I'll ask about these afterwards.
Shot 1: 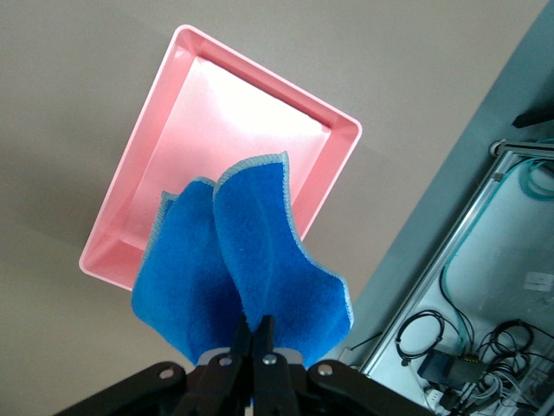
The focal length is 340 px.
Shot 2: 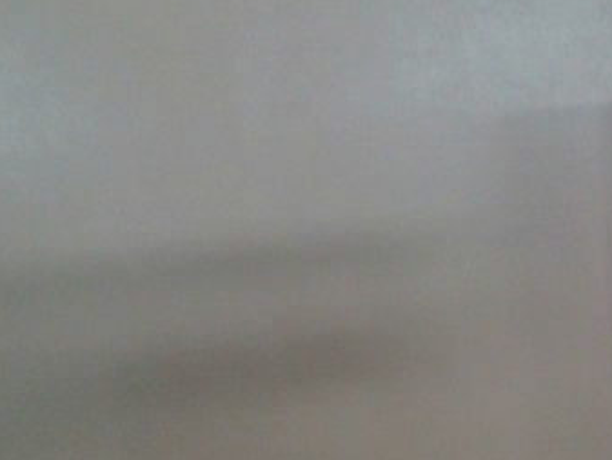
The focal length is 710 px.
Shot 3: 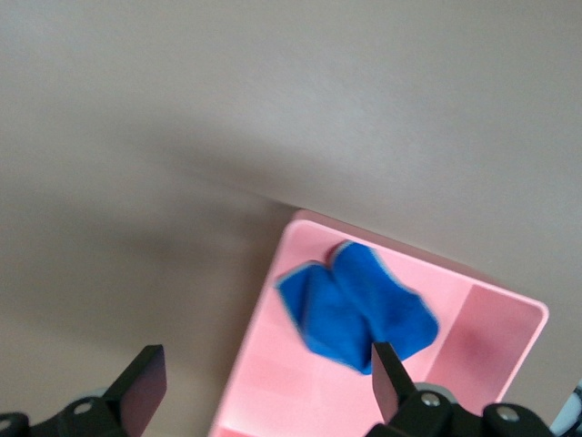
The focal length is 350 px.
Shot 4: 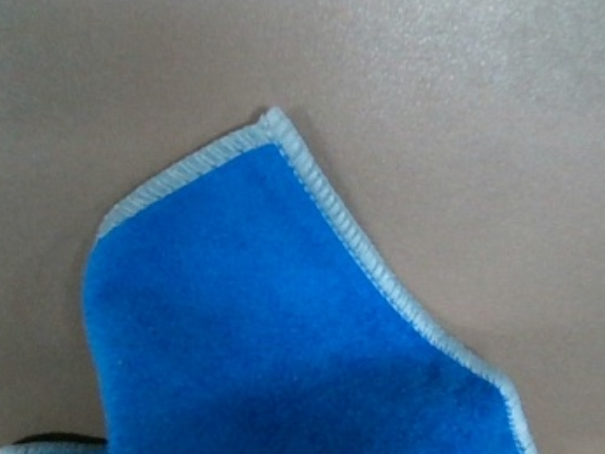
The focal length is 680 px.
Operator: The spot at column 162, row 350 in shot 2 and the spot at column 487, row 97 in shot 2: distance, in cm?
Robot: ~36.6 cm
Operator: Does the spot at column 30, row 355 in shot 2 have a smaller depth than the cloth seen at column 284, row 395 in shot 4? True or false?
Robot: false
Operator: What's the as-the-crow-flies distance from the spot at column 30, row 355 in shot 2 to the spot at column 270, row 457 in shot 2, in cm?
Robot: ~23.8 cm
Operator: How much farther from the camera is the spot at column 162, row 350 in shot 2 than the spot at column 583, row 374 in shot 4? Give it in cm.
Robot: 46.7 cm
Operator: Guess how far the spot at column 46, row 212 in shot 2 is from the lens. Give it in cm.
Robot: ~65.8 cm
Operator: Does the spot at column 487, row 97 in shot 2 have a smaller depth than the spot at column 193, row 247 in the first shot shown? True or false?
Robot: false
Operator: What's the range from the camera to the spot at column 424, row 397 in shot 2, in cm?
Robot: ~62.8 cm
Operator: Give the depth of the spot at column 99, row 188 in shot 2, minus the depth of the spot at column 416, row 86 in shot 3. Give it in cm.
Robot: 29.2 cm
